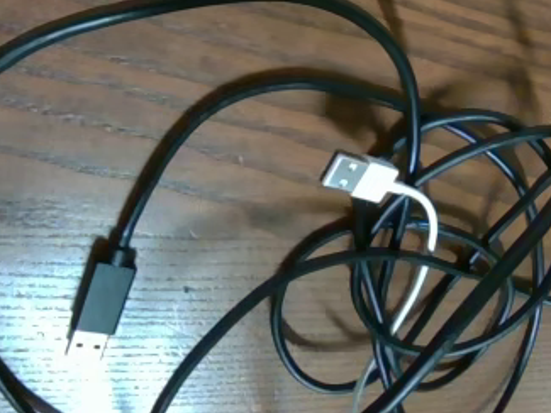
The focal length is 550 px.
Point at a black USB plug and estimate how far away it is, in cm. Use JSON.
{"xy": [109, 278], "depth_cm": 18.7}
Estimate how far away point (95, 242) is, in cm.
18.6
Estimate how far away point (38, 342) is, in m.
0.195
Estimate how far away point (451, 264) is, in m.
0.225
